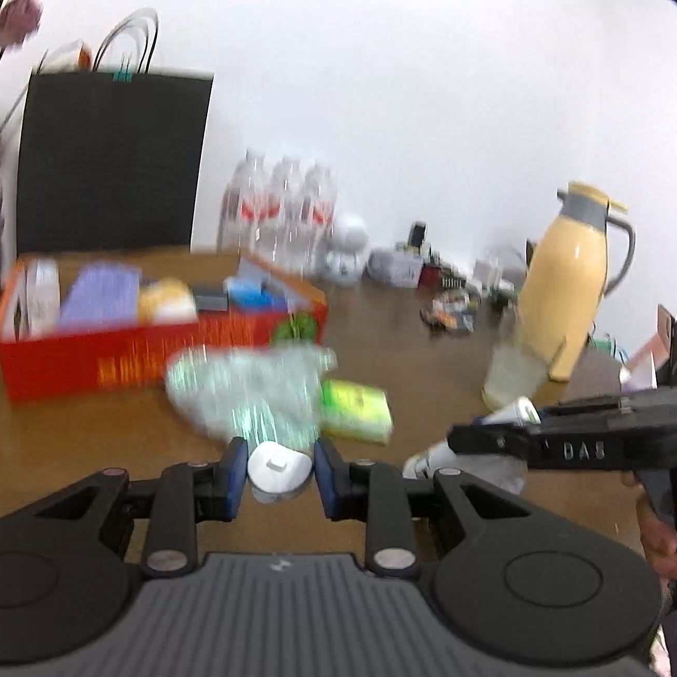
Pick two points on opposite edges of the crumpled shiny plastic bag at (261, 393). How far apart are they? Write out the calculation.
True size: about 12.5 cm
Opposite edges: (165, 387), (321, 398)
Apparent size = sqrt((321 - 165)^2 + (398 - 387)^2) = 156 px
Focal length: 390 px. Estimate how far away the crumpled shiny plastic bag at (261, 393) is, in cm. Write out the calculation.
Distance = focal length * true size / apparent size = 390 * 12.5 / 156 = 31.2 cm
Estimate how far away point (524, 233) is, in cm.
101.8
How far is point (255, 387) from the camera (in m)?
0.31
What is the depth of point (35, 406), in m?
0.29
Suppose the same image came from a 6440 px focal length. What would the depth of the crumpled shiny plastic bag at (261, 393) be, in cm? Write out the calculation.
Distance = focal length * true size / apparent size = 6440 * 12.5 / 156 = 516.0 cm
